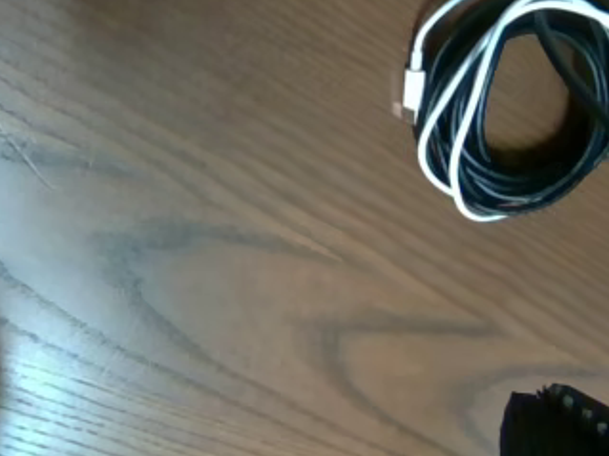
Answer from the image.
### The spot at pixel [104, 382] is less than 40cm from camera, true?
yes

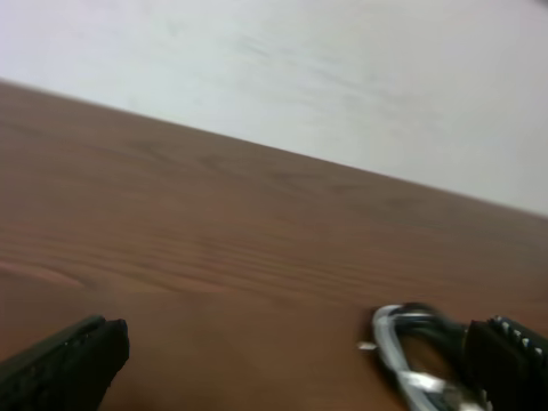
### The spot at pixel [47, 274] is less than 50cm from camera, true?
yes

